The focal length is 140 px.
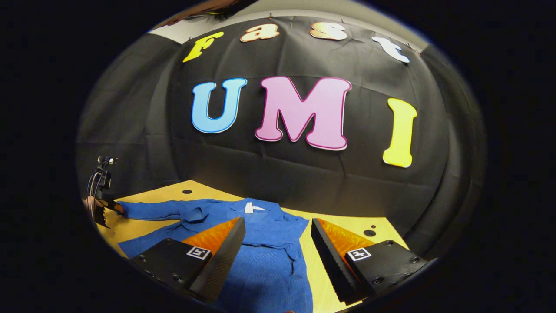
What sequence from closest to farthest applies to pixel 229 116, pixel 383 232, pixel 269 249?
pixel 269 249 → pixel 383 232 → pixel 229 116

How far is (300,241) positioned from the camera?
0.35m

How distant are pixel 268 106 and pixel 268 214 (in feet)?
1.54

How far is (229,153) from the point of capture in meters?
0.60

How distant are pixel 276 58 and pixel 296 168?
21.92 inches

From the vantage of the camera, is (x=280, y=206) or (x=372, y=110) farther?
(x=280, y=206)

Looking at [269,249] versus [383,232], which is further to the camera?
[383,232]

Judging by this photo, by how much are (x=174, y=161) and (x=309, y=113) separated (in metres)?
0.86

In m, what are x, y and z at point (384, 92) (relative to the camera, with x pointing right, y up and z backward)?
(0.412, 0.302, -0.364)

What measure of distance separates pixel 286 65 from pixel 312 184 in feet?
1.85

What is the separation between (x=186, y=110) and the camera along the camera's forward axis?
59.9cm

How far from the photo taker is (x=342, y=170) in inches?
18.82

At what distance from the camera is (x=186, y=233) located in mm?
291

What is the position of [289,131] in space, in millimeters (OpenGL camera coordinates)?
(38, 118, -500)

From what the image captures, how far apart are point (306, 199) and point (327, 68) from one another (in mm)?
612

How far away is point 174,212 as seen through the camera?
364 mm

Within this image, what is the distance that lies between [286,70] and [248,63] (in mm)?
205

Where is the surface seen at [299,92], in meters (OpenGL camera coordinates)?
(0.077, 0.282, -0.455)

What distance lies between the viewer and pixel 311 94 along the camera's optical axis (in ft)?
1.46

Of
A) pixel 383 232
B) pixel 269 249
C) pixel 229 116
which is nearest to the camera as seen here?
pixel 269 249

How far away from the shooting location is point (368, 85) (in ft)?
1.24

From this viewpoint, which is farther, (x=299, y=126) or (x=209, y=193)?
(x=209, y=193)

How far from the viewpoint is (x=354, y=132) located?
17.08 inches
